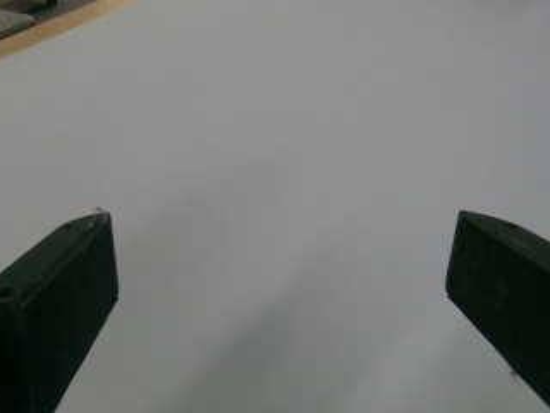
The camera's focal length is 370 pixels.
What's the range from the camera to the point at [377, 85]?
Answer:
10.0 in
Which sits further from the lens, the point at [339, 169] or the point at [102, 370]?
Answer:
the point at [339, 169]
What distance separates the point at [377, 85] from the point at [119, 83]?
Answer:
7.2 in
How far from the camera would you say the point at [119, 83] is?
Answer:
10.6 in
